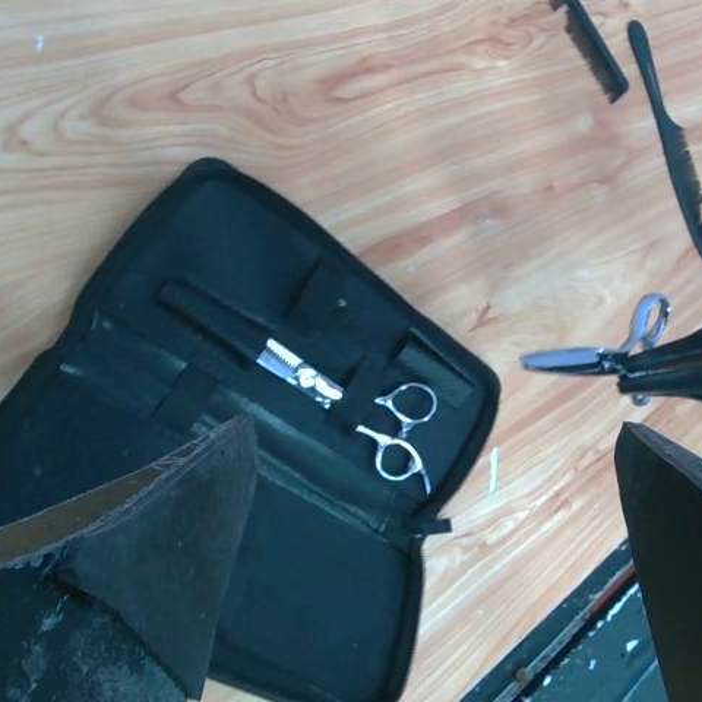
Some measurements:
Q1. How much farther forward along the approach axis is the scissors @ column 281, row 361 than the fingertips?
A1. 0.117 m.

Q2. right shift needed to reach the black case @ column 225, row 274?
A2. No.

Q3. Work out how far the black case is from the camera's viewpoint.
A3. 0.307 m.

Q4. Is the gripper currently to the right of the scissors @ column 281, row 361, so that it must move left?
A4. Yes.

